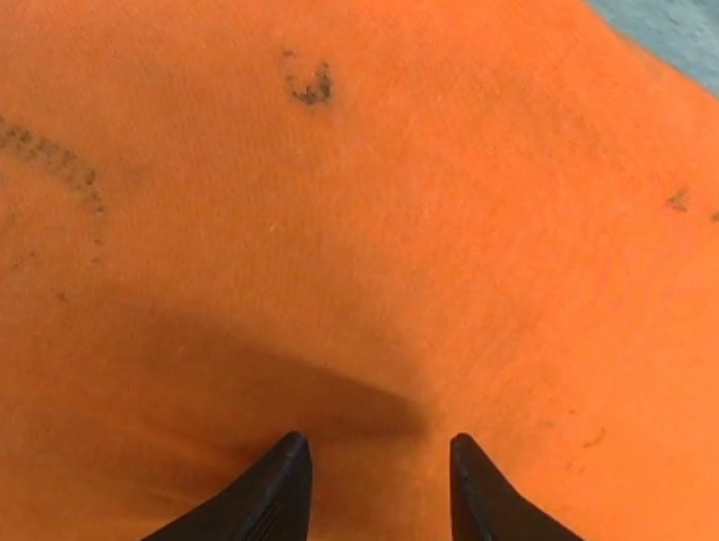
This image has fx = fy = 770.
the point at (x=42, y=197) depth (from camera): 12.9 centimetres.
camera depth of the point at (x=258, y=508): 10.2 centimetres.
the point at (x=79, y=231) depth estimate: 13.1 centimetres.
the point at (x=672, y=101) depth (from camera): 15.9 centimetres.
the point at (x=572, y=380) vs the point at (x=283, y=69) nearer: The point at (x=283, y=69).
camera-to-point at (x=276, y=288) distance: 14.2 centimetres.
3D distance between the point at (x=79, y=231) and the point at (x=276, y=288): 3.4 centimetres.
